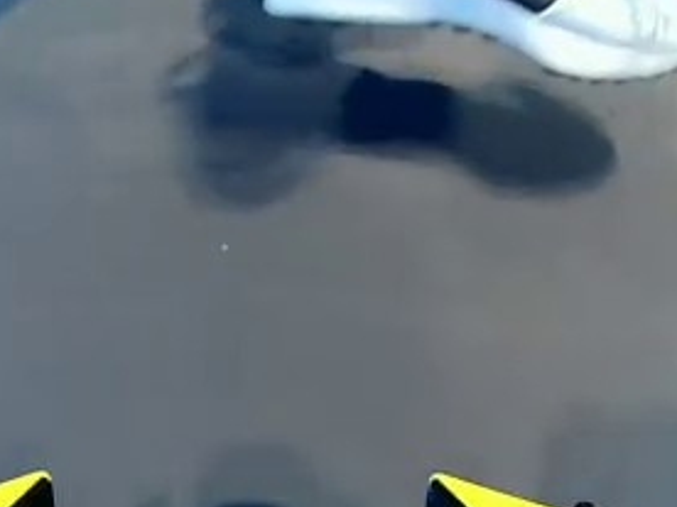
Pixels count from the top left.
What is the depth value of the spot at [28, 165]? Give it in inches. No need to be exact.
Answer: 12 in
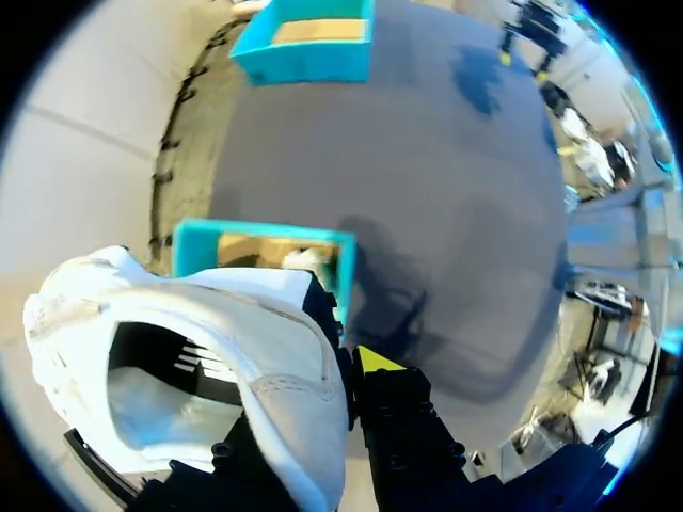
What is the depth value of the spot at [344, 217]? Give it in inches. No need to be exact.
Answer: 17 in
